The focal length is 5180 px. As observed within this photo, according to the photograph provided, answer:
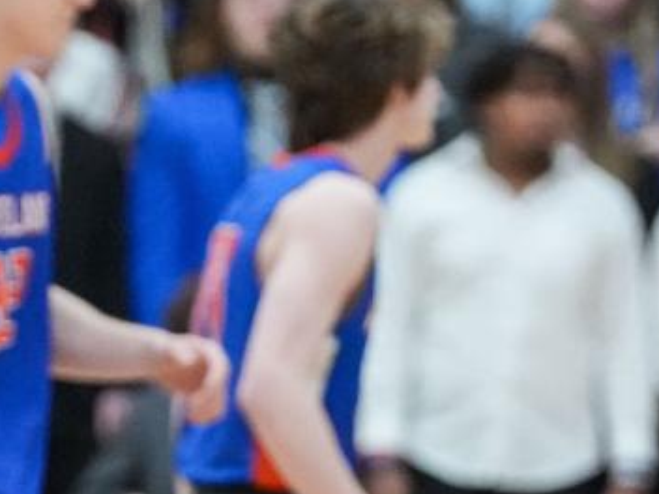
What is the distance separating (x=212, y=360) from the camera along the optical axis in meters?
9.67

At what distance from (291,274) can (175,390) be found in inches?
25.9

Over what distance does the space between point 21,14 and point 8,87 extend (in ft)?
0.76

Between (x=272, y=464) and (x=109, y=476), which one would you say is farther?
(x=109, y=476)

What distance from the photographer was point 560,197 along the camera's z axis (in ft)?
48.2

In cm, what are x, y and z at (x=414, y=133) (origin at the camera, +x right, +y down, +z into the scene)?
(18, -24, 1113)

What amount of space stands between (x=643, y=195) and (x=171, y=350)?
6155mm

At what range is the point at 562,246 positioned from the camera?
14552 millimetres

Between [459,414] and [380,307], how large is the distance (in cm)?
46

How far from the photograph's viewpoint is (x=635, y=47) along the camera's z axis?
16068 millimetres

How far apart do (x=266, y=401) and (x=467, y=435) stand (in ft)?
14.0

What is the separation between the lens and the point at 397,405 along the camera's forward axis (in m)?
14.5

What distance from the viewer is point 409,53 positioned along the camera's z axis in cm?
1086

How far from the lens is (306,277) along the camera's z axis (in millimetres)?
10293

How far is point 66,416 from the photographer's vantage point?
50.4 feet

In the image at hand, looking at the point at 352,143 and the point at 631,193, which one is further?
the point at 631,193

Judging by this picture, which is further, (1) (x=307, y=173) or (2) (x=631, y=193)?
(2) (x=631, y=193)

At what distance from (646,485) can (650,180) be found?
1.40 metres

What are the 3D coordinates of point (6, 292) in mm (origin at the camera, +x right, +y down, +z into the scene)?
(-616, 88, 9879)

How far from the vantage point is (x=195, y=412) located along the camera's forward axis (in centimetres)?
973

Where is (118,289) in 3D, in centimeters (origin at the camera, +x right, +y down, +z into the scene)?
(-64, 13, 1575)
